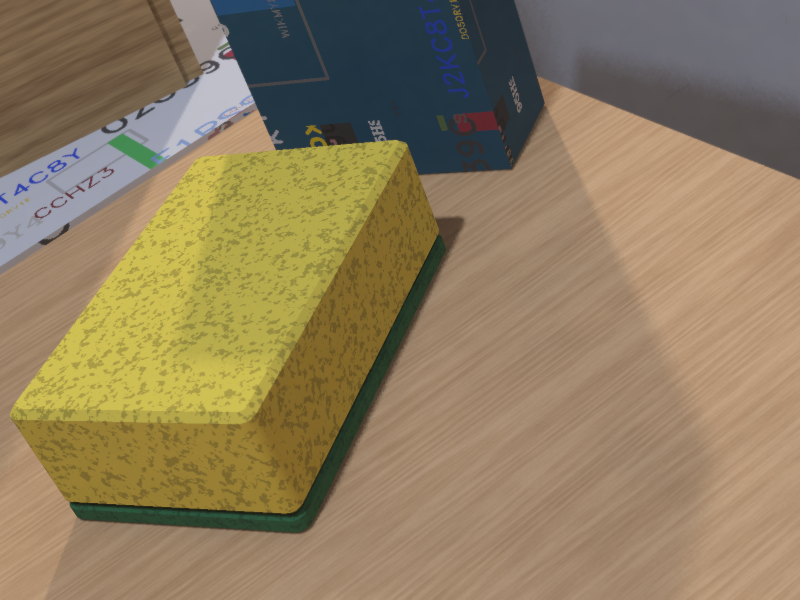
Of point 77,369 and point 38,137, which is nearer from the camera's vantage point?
point 77,369

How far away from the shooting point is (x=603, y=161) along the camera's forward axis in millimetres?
427

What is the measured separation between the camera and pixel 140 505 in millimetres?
356

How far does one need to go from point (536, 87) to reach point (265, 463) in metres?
0.19

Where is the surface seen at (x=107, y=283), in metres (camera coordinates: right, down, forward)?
(-0.082, -0.005, 0.383)

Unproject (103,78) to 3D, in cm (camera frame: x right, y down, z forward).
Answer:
(-11.9, -8.9, 54.9)

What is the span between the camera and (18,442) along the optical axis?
1.344ft

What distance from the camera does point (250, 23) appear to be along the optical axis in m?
0.44

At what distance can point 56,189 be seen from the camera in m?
0.53

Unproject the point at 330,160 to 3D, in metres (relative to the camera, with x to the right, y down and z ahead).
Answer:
(-0.020, -0.040, 0.397)

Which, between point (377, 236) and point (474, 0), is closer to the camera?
point (377, 236)

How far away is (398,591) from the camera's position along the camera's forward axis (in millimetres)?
315

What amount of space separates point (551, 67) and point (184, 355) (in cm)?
91.8

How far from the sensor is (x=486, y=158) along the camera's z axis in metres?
0.44

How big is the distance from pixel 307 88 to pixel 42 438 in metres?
0.15

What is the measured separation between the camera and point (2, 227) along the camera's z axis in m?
0.52

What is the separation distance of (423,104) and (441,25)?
0.03 m

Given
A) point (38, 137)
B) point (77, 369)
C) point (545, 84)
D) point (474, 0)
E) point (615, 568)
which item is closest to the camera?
point (615, 568)

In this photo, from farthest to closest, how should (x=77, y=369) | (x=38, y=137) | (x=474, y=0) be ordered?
1. (x=38, y=137)
2. (x=474, y=0)
3. (x=77, y=369)

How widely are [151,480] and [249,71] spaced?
0.527 ft

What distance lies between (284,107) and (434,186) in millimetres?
57

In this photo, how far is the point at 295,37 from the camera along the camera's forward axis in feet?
1.43

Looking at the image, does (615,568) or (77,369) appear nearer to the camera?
(615,568)
